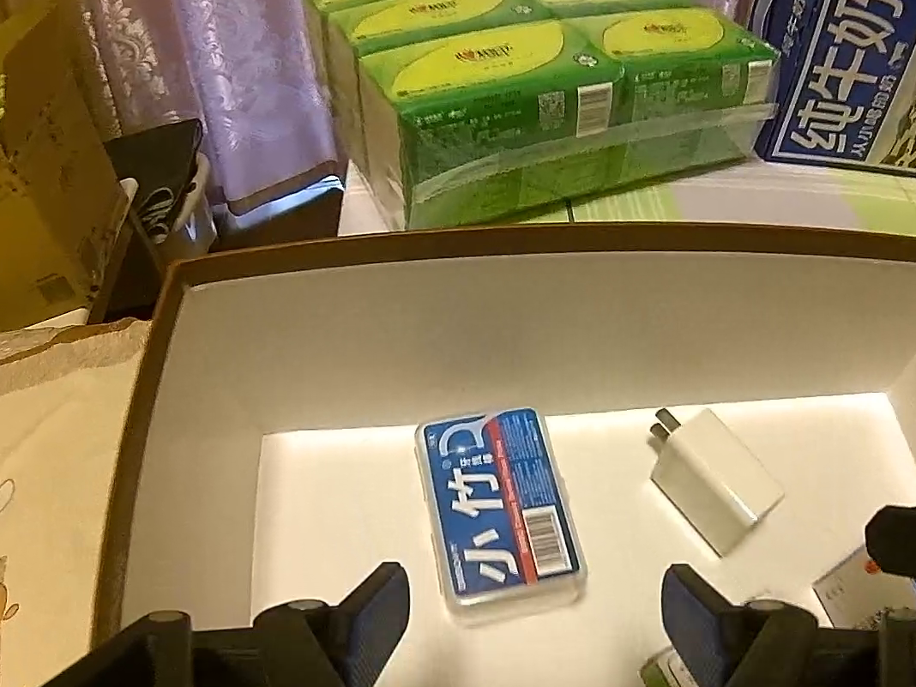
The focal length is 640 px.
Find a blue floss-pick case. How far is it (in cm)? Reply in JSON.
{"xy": [503, 515], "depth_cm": 24.6}
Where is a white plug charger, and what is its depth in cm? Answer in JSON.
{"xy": [715, 489], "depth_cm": 25.3}
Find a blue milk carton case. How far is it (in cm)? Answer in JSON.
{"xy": [912, 39], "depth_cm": 34.2}
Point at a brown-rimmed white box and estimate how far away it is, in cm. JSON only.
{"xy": [587, 244], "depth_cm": 21.9}
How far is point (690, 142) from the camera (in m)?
0.387
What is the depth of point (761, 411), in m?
0.318
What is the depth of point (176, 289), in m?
0.195
